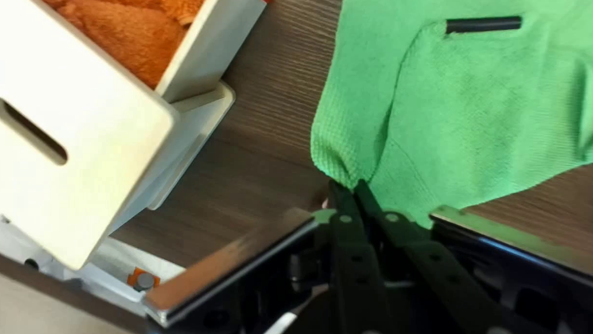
camera to the surface at 503,63 distance pls
Report lengths in mm. around 237 millimeters
I want the depth gap: how far behind the surface at 59,26 is the surface at 212,66? Report lengths in mm. around 54 millimeters
How far away from the viewer does the surface at 84,88 sit? Report lengths in mm. around 215 millimeters
